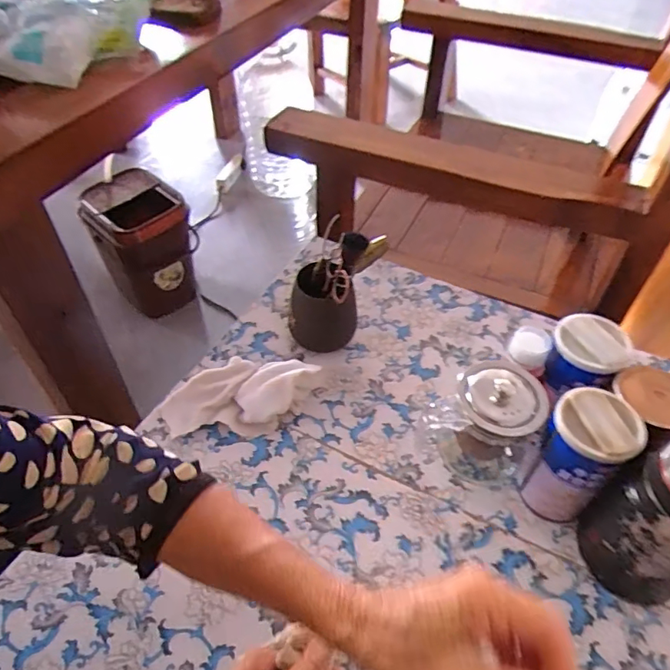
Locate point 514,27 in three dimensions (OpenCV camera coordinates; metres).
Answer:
(0.379, -0.650, 1.108)

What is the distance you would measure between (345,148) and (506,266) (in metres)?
0.369

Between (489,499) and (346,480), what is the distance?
135 millimetres

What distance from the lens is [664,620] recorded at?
0.433m

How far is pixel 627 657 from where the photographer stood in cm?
41.2

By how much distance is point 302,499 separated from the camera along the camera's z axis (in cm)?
49.3

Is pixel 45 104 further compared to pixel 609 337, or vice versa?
pixel 45 104

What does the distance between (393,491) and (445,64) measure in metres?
1.126

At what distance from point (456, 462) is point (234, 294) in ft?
3.684

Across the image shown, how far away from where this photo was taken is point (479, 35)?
3.817 ft

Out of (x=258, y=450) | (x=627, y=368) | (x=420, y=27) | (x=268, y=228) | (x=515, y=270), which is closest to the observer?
(x=627, y=368)

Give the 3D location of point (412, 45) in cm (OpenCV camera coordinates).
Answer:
(32.2, -119.6, 216.9)

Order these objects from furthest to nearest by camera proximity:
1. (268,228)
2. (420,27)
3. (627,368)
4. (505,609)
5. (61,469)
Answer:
(268,228), (420,27), (627,368), (61,469), (505,609)

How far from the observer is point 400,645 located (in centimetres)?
26.0

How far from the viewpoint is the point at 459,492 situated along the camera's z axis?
50.1 centimetres

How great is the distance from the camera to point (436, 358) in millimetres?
614

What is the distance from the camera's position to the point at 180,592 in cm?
43.5

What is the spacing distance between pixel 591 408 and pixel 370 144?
481mm

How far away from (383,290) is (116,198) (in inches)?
34.82

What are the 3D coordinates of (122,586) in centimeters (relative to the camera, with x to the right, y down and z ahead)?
(-17.7, 21.0, 43.8)

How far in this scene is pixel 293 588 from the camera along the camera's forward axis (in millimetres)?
291

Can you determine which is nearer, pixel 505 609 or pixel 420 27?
pixel 505 609

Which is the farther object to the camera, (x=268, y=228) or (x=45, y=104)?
(x=268, y=228)
